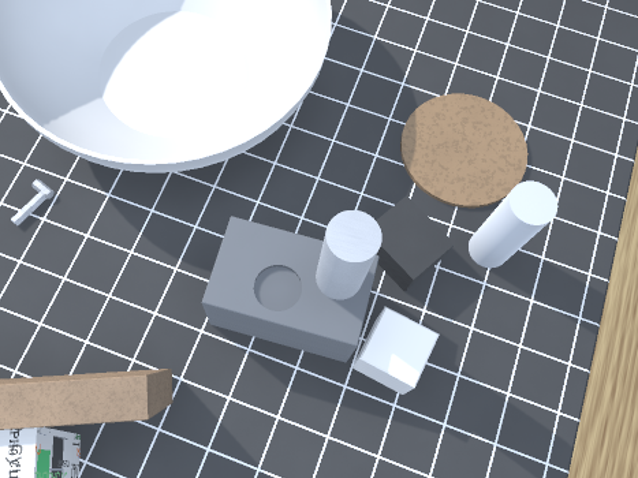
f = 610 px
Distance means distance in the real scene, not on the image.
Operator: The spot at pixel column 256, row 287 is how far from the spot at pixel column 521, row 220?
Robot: 15.7cm.
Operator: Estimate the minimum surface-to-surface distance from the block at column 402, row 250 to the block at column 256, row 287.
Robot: 1.6cm.
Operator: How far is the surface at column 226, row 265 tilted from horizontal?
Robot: 0°.
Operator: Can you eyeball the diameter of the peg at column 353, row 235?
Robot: 2.7cm.
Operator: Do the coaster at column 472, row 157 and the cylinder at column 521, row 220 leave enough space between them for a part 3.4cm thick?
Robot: No.
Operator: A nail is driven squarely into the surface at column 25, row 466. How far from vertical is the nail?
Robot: 0°.
